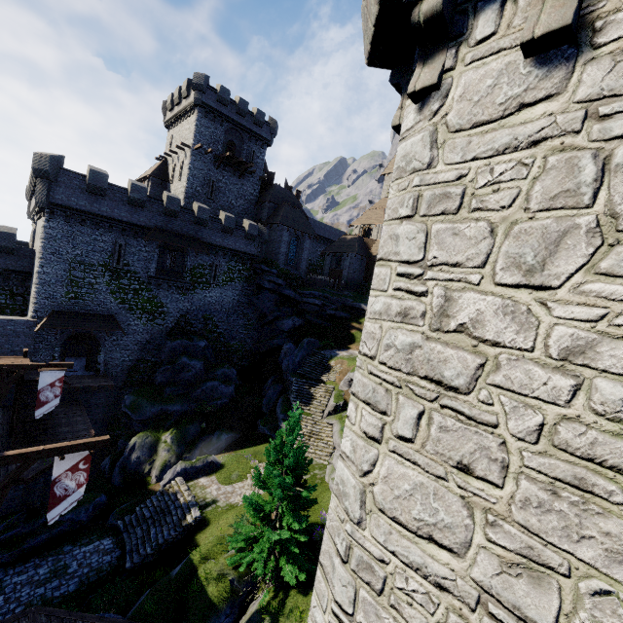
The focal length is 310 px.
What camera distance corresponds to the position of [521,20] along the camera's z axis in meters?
2.53

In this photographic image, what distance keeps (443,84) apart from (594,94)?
4.13ft

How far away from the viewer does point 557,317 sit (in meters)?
2.19

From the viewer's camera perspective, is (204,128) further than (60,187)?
Yes

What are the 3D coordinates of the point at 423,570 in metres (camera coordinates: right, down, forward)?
(0.97, 2.24, 2.69)

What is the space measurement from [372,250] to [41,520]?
4405 cm

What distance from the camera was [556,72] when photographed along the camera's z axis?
2.33 m

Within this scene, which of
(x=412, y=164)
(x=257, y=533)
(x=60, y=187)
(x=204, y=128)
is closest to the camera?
(x=412, y=164)

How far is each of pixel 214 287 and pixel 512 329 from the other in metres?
34.9

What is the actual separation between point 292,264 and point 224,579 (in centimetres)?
3369

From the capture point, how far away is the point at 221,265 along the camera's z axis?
34.9 m

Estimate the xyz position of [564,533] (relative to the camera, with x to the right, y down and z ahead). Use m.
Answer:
(1.67, 1.47, 2.06)

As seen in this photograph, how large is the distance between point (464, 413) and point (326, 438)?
24.1 meters

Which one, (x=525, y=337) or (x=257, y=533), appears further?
(x=257, y=533)

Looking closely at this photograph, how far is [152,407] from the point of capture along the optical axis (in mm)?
27359

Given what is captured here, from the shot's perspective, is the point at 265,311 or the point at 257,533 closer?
the point at 257,533

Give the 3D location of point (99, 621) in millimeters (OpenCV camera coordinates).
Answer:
(-7620, 11158, 11211)

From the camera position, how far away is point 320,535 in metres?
15.8

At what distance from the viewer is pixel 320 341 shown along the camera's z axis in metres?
38.4

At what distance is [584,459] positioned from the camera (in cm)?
203

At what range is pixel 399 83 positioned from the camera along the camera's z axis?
3.73 meters

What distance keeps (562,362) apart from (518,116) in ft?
6.36

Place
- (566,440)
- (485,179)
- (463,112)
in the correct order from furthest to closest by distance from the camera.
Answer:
1. (463,112)
2. (485,179)
3. (566,440)
